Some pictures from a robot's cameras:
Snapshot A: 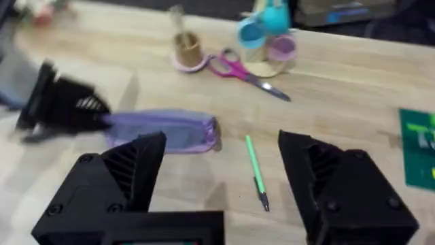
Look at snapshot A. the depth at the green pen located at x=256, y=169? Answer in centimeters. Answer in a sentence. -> The distance between the camera and the green pen located at x=256, y=169 comes out to 47.0 cm.
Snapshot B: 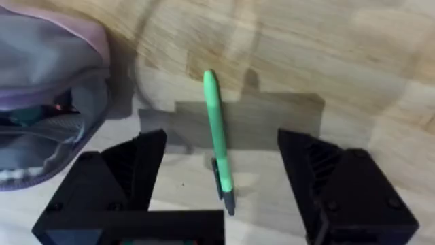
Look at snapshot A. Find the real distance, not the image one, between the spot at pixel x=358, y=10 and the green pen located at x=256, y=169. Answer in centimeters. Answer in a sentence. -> A straight line from the spot at pixel x=358, y=10 to the green pen located at x=256, y=169 would be 169.4 cm long.
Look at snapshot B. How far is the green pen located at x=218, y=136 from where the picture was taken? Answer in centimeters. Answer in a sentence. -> The camera sees the green pen located at x=218, y=136 at a depth of 20.5 cm.
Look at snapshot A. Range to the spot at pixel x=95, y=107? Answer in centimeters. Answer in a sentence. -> Along the camera's viewing axis, the spot at pixel x=95, y=107 is 41.4 cm out.
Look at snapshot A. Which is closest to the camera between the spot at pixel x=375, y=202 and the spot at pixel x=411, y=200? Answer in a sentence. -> Between the spot at pixel x=375, y=202 and the spot at pixel x=411, y=200, the lens is nearest to the spot at pixel x=375, y=202.
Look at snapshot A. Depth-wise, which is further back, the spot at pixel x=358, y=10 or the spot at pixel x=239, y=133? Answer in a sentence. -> Comparing the spot at pixel x=358, y=10 with the spot at pixel x=239, y=133, the object at greater depth is the spot at pixel x=358, y=10.
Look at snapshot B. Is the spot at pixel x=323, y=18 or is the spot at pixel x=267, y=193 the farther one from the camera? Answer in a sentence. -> Of the spot at pixel x=323, y=18 and the spot at pixel x=267, y=193, the more remote from the camera is the spot at pixel x=267, y=193.
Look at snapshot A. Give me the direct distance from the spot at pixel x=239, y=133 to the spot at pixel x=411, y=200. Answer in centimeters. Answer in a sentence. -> The spot at pixel x=411, y=200 lies at a distance from the spot at pixel x=239, y=133 of about 33.6 cm.
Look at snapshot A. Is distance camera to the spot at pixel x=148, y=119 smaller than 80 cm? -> yes
